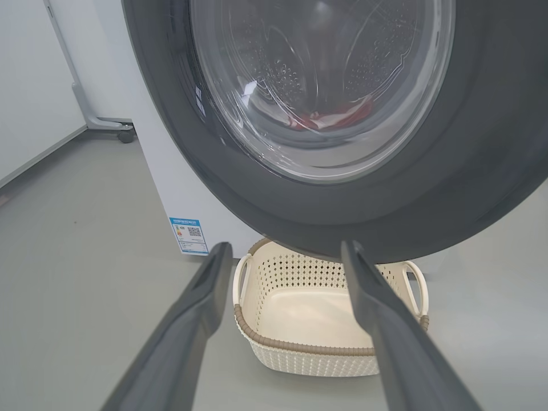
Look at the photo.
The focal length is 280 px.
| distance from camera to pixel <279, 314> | 20.9 in |
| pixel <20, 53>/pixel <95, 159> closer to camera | Pixel <20, 53> |
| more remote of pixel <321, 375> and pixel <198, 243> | Pixel <198, 243> |
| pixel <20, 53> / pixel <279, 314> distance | 42.0 in |
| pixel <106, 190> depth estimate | 34.7 in |
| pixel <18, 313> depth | 22.3 in |
